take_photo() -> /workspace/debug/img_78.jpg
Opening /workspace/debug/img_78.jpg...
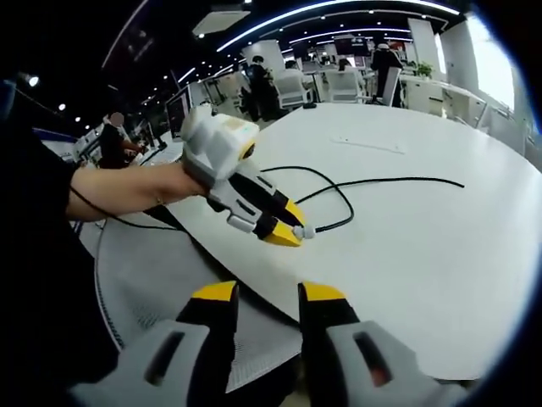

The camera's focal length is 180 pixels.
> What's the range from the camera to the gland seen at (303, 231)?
Roughly 23.2 centimeters.
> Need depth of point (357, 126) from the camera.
Roughly 67.7 centimeters.
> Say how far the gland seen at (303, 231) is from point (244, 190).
Roughly 9.7 centimeters.
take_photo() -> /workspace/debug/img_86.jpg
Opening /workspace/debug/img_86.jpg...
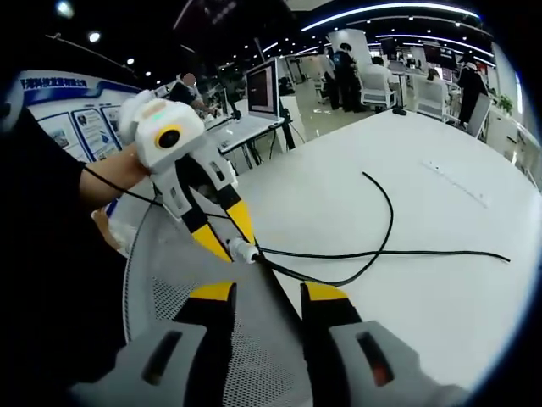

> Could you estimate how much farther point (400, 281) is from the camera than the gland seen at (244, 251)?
Roughly 7.3 centimeters.
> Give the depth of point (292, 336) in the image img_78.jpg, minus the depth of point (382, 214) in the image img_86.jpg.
-15.3 centimeters.
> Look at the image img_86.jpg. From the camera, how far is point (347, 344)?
Roughly 4.2 centimeters.
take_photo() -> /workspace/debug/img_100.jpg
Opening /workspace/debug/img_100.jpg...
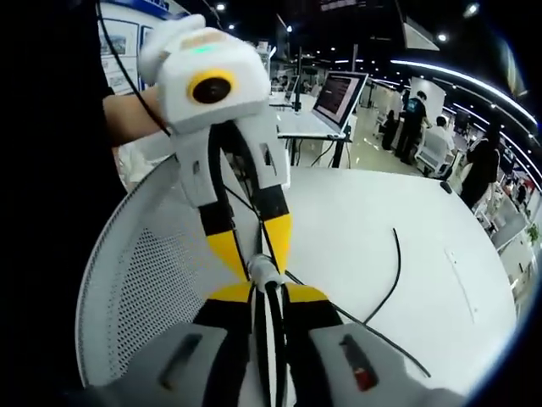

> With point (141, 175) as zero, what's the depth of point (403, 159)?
Roughly 181.6 centimeters.
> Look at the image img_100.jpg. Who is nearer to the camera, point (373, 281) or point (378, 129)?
Point (373, 281).
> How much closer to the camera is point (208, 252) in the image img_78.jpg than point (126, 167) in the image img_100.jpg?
30.8 centimeters.
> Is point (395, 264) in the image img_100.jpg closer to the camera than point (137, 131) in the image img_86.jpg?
No.
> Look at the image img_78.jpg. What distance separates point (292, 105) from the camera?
Roughly 253.2 centimeters.
